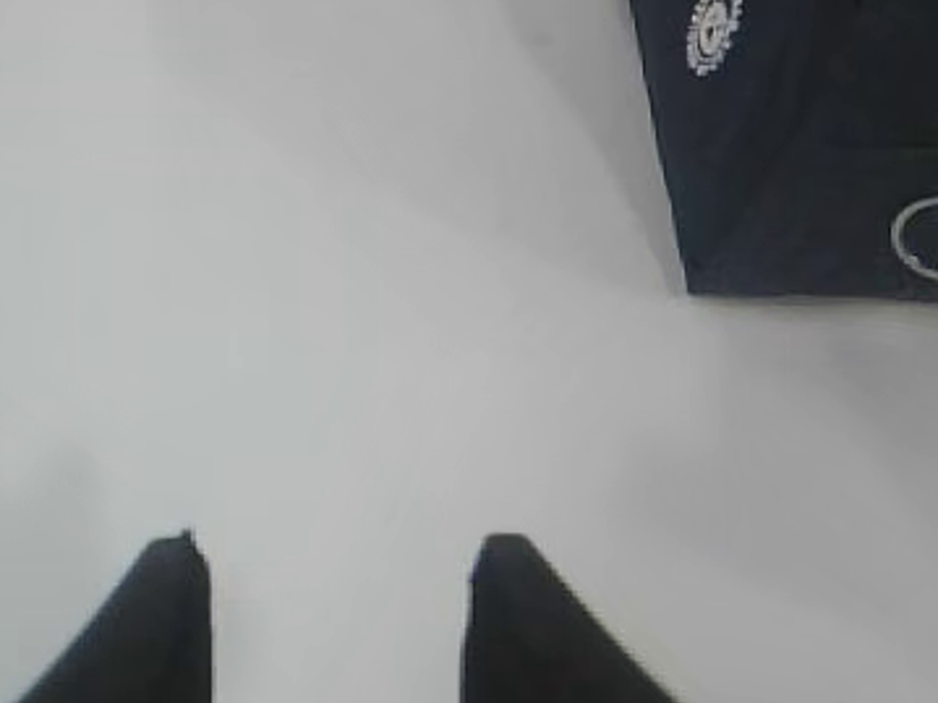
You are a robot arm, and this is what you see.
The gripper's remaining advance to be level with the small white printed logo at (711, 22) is 34 cm.
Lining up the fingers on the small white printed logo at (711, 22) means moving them 13 cm to the right and 0 cm up.
